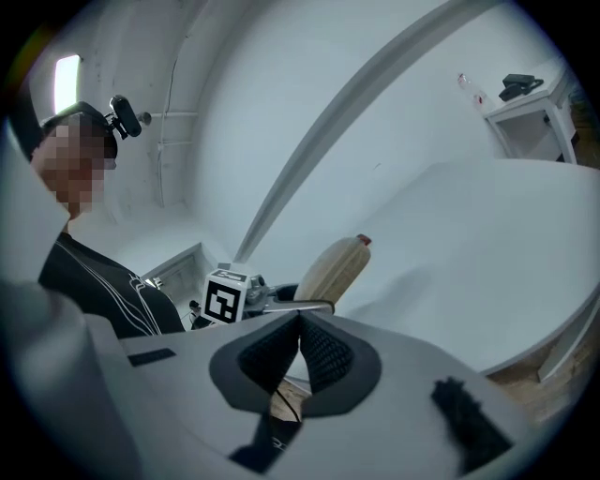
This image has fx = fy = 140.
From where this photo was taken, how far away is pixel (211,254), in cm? about 195.9 cm
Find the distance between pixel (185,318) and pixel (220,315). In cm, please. about 493.8 cm
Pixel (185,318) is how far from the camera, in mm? about 3139 mm
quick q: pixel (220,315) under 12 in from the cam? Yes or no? yes
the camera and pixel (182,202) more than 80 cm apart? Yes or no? yes
